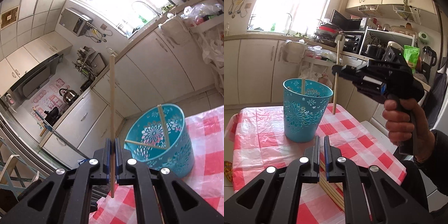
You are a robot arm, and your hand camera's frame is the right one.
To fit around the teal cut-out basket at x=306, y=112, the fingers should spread 11 cm.
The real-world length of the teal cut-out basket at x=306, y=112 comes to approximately 19 cm.
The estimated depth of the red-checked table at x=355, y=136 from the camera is 39 cm.
